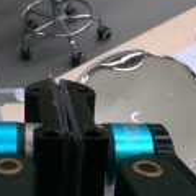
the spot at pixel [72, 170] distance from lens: 8.6 cm
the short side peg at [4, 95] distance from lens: 16.9 cm
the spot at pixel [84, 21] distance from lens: 175.0 cm
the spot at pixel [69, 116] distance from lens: 9.5 cm
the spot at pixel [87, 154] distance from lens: 8.3 cm
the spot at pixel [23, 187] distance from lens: 6.5 cm
